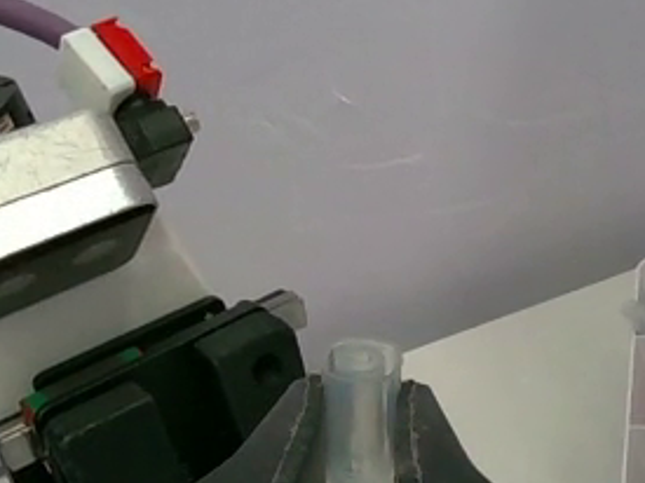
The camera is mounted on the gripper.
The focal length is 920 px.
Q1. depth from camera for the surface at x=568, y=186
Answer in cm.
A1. 75.9 cm

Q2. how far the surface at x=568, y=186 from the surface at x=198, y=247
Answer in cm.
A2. 30.8 cm

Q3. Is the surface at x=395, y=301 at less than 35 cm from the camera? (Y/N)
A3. N

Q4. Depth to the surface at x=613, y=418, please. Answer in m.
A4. 0.614 m

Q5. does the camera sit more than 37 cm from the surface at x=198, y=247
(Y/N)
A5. Y

